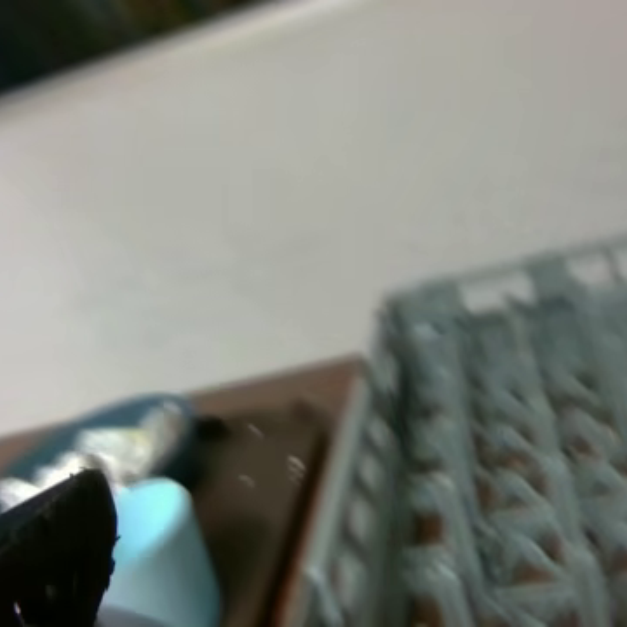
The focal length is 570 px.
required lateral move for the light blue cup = Left.
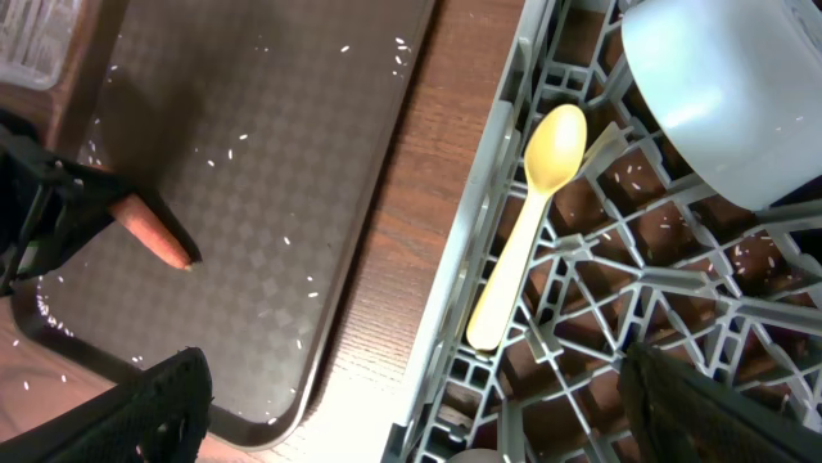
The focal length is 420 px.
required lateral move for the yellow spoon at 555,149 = Right.
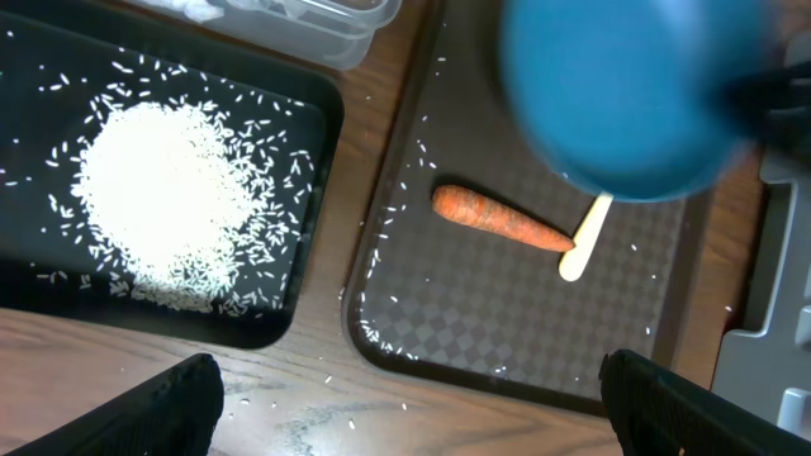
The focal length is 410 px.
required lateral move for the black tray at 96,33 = Left.
